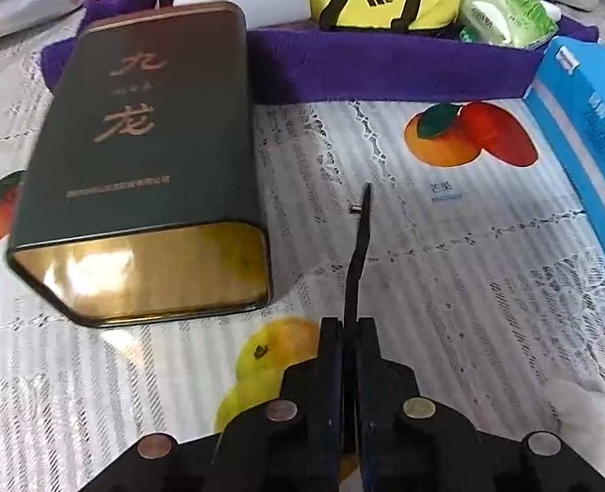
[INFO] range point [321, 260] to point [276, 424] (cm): 9
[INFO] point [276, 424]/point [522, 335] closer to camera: point [276, 424]
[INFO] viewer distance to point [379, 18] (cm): 22
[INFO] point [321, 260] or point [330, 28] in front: point [321, 260]
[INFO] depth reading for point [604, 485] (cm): 5
